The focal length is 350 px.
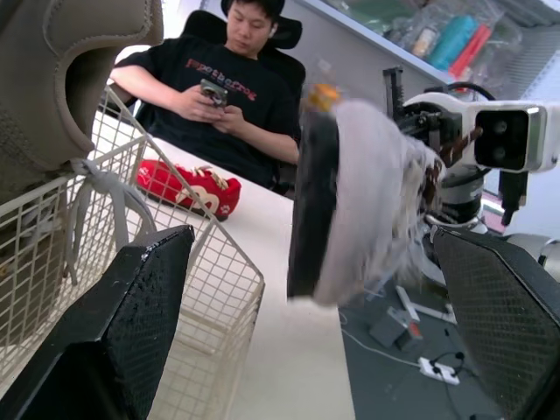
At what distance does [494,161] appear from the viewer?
243mm

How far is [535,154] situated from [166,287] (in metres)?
0.243

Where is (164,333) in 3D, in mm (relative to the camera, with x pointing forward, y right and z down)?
(78, -27, 28)

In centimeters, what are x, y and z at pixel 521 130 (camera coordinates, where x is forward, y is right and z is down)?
(22.1, 15.6, -5.1)

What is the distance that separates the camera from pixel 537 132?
8.47 inches

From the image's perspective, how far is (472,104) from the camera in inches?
9.68

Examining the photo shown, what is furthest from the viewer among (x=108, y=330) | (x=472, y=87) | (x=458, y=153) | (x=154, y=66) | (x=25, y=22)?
(x=154, y=66)

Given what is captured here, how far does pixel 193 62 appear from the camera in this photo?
1081mm

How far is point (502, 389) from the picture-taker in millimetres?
70

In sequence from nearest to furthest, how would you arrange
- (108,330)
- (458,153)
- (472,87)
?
1. (108,330)
2. (458,153)
3. (472,87)

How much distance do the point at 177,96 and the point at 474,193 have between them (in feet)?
2.767

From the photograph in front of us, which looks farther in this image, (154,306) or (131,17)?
(131,17)

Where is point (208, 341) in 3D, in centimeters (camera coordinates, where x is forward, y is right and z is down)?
(35.5, -7.6, 13.7)

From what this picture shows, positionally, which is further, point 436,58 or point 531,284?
point 436,58

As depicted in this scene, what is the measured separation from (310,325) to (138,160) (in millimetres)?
309

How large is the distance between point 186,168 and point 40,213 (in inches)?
18.63

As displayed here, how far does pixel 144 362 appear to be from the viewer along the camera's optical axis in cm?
6.8

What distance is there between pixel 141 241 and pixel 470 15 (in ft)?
5.215

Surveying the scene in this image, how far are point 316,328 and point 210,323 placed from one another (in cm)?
15.0

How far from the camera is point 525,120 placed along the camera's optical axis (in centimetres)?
21.7

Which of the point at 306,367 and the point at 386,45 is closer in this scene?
the point at 306,367

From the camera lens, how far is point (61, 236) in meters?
0.196

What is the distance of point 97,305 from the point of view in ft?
0.198
